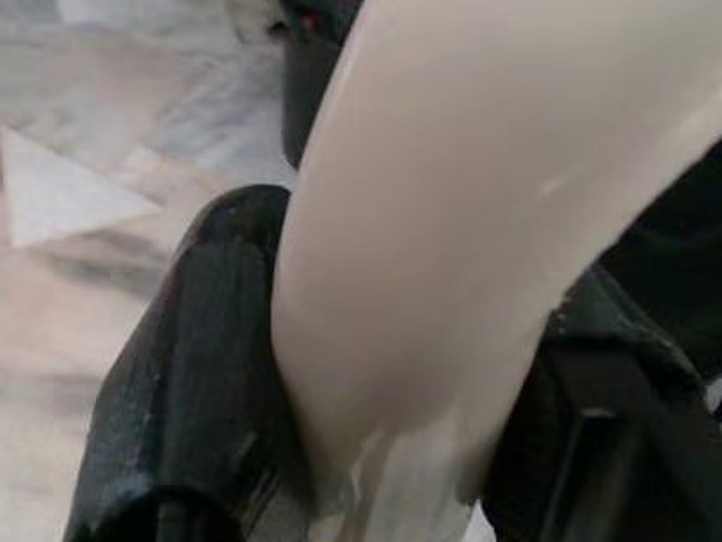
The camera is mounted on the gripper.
1. Next: the spot at column 569, row 43 or the spot at column 317, row 34, which is closer to the camera?
The spot at column 569, row 43.
2. What's the camera depth reading for the spot at column 642, row 166?
~3.1 inches.
3. What distance separates the spot at column 617, row 148 from the camera?
~2.9 inches.
4. Depth reading at the spot at column 443, row 320?
~3.3 inches.
5. How far is the spot at column 351, row 423 from me, looking through this camera?
~2.8 inches.
6. I want to know how far the spot at column 617, row 148 is from the spot at column 351, row 423.
~1.5 inches.
7. Give me the depth of the spot at column 468, row 491.
~3.2 inches.
